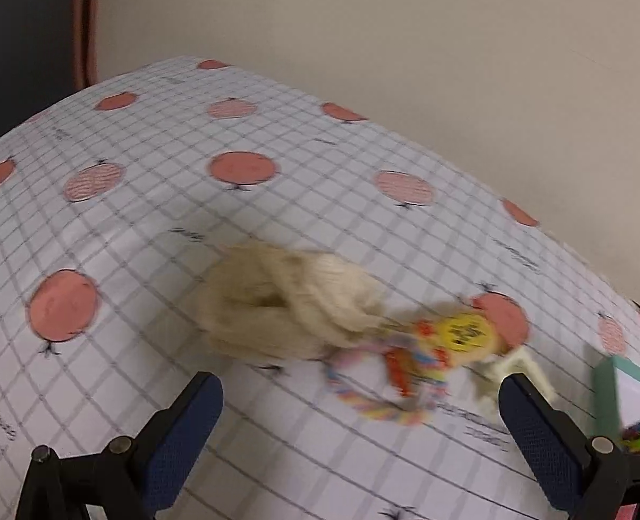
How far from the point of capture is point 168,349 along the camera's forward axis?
7.46 inches

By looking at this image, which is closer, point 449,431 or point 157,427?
point 157,427

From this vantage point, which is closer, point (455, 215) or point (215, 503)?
point (215, 503)

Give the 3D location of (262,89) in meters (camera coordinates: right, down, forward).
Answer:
(-0.097, -0.273, 0.468)

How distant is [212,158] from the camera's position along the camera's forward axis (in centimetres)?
32.5

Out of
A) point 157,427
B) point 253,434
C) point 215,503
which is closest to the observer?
point 157,427

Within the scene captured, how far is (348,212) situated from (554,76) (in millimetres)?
345

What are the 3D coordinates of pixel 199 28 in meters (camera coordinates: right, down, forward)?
(-0.293, -0.532, 0.577)

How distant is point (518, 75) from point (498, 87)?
0.115 feet

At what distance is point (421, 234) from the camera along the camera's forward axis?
307 millimetres

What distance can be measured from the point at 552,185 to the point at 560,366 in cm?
27.7

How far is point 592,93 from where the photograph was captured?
0.277m

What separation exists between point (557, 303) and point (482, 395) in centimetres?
17.2

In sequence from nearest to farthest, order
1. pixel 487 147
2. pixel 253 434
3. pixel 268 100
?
pixel 253 434 → pixel 487 147 → pixel 268 100

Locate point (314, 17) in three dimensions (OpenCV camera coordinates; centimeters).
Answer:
(-2.3, -41.2, 44.4)

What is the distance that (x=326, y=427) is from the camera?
0.177 metres

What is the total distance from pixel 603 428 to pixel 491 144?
0.390 meters

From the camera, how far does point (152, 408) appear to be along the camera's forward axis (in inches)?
6.42

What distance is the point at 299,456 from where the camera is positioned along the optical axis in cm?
16.2

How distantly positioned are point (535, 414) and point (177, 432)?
0.326 feet

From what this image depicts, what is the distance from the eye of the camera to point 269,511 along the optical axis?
13.8 centimetres

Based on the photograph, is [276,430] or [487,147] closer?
[276,430]

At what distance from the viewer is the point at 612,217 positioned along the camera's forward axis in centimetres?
33.6
